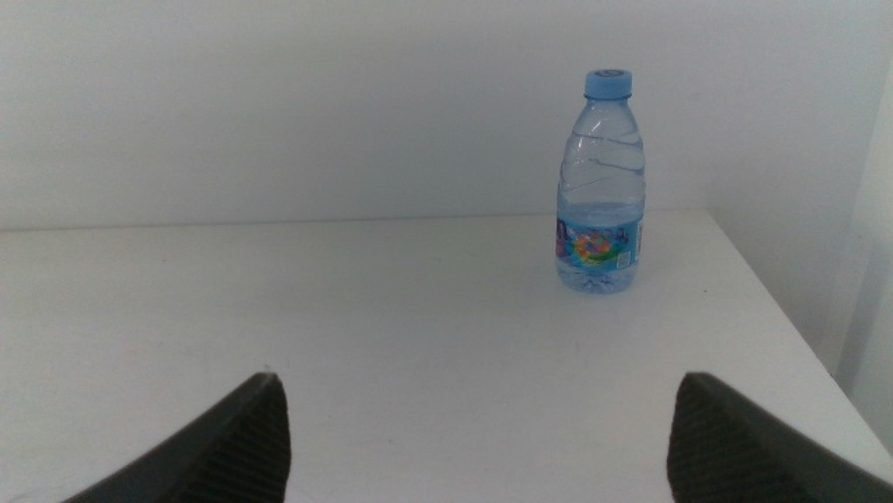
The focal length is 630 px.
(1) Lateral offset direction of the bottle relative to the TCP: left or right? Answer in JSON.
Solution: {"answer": "right"}
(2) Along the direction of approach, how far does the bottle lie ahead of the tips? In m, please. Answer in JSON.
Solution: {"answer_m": 0.343}
